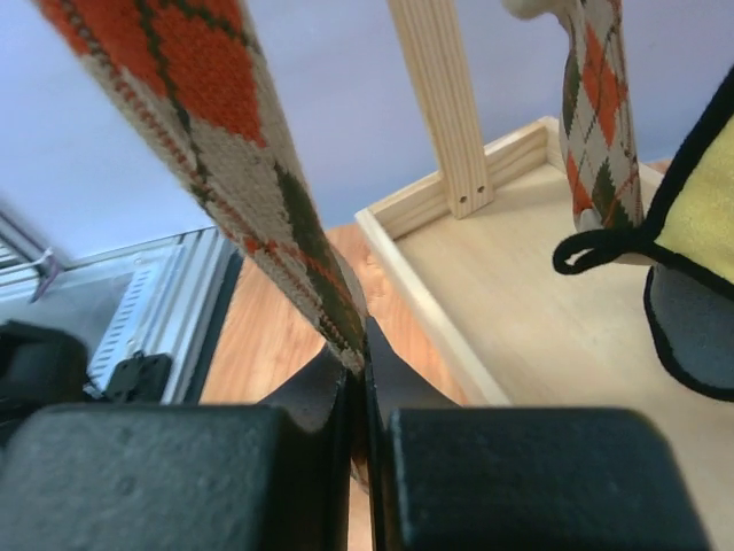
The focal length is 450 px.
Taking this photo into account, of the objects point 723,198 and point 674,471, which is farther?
point 723,198

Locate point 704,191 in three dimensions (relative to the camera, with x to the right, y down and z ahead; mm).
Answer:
(124, -30, 158)

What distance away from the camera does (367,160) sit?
0.532 metres

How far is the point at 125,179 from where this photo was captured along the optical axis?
56.8cm

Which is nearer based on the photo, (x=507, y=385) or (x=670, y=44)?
(x=507, y=385)

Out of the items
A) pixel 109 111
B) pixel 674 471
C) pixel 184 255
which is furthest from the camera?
pixel 184 255

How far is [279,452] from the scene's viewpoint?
0.112 ft

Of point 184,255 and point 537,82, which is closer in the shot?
point 537,82

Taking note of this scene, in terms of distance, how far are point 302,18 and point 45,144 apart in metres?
0.354

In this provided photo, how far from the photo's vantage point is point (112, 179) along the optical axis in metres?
0.568

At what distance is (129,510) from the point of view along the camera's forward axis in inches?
1.15

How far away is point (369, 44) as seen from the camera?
0.441m

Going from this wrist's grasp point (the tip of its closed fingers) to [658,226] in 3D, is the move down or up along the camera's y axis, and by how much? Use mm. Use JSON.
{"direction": "up", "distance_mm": 40}

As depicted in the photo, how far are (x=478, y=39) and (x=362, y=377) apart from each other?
1.436 feet

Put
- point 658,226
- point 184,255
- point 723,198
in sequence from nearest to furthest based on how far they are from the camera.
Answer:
point 723,198 → point 658,226 → point 184,255

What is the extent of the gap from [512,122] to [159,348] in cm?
46.6

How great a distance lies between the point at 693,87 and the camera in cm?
46.5

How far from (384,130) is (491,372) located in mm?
296

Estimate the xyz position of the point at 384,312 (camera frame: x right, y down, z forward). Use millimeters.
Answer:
(22, 38, 433)

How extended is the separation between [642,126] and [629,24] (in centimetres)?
12.1

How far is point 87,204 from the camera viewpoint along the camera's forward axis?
598mm

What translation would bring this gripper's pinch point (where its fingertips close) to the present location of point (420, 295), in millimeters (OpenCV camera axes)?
(49, -2, 217)

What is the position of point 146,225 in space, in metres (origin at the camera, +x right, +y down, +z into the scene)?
(-0.305, -0.068, 0.625)

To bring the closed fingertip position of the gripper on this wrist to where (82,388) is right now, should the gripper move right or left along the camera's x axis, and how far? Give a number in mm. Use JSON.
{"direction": "left", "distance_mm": 220}

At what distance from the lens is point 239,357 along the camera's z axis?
17.82 inches

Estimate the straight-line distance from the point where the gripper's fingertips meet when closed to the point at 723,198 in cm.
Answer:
13.7

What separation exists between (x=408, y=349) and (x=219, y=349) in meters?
0.205
